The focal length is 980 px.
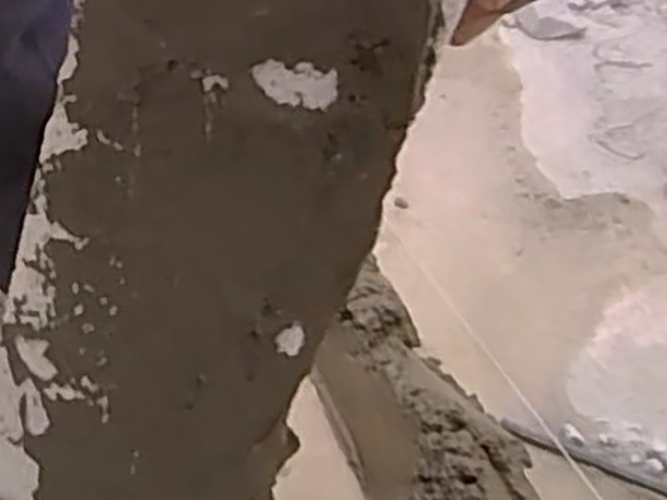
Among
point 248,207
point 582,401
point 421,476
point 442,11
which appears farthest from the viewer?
point 582,401

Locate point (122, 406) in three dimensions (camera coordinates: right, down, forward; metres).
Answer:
(-0.055, 0.040, 0.249)

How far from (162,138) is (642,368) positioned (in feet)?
2.617

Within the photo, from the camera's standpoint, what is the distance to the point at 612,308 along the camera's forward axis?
3.212 ft

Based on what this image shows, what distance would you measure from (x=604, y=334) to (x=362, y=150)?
795mm

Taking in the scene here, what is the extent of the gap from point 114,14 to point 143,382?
0.310 feet

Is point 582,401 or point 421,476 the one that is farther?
point 582,401

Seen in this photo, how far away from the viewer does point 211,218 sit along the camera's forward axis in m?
0.215

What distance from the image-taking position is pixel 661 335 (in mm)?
959

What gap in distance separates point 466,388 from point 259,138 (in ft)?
2.310

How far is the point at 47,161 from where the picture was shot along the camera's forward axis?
217 mm

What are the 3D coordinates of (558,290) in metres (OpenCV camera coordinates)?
(0.215, 0.038, 0.995)

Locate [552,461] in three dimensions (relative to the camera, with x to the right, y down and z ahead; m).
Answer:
(0.175, 0.173, 0.839)

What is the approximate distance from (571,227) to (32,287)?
0.882 metres

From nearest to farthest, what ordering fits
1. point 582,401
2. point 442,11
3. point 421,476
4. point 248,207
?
1. point 442,11
2. point 248,207
3. point 421,476
4. point 582,401

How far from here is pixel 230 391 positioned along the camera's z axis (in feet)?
0.783

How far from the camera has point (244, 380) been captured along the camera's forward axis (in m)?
0.236

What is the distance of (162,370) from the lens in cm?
24.0

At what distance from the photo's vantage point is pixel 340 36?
190 mm

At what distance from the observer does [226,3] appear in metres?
0.190

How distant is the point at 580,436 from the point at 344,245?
69.5 centimetres

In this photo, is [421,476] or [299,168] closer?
[299,168]
